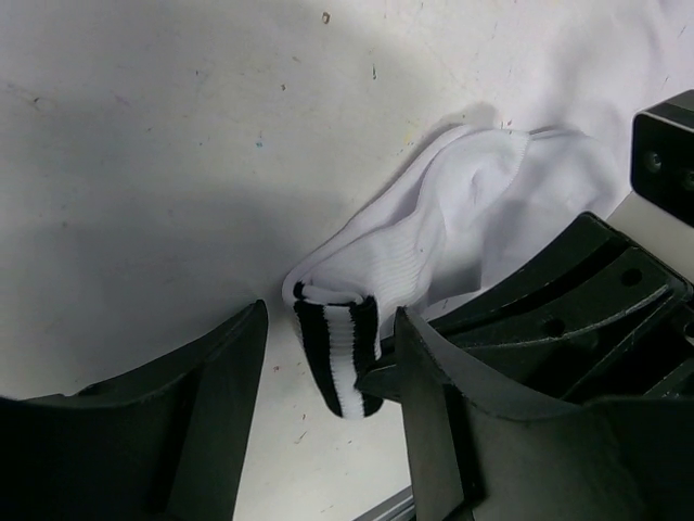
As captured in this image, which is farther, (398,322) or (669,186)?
(669,186)

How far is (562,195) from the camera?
0.878 feet

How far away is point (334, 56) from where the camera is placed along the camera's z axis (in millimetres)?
127

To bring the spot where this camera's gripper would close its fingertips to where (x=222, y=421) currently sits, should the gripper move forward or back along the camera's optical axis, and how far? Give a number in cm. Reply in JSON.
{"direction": "back", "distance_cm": 4.8}

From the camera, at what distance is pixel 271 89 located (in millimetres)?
118

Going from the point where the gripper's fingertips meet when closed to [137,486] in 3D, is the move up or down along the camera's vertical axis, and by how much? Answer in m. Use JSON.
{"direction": "down", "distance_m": 0.017}

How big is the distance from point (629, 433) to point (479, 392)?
4.4 centimetres

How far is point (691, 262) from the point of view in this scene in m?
0.166

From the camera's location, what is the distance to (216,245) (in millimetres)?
129

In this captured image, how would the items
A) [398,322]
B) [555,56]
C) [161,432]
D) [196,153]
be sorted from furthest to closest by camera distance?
[555,56] → [398,322] → [196,153] → [161,432]

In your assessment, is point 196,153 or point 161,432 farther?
point 196,153

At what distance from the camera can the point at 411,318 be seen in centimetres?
12.9

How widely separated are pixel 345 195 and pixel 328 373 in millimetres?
70

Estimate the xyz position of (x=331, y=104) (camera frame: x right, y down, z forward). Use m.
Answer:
(-0.004, -0.050, 0.134)

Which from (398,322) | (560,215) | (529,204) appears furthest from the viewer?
(560,215)

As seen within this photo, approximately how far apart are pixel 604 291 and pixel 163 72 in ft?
0.534

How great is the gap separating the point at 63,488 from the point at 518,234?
25.5 centimetres

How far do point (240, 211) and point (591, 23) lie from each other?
0.697 feet

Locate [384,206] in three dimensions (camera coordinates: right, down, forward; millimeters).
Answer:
(16, -23, 170)

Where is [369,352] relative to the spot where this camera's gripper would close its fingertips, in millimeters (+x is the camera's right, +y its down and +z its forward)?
(15, 17, 17)

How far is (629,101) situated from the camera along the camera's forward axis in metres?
0.298

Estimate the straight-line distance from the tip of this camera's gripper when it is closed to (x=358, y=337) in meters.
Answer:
0.016

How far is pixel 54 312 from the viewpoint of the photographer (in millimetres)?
106

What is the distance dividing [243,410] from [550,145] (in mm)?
213

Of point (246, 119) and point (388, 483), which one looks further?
point (388, 483)

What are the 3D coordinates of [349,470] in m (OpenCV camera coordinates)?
(0.003, 0.129, 0.262)

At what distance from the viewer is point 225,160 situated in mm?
119
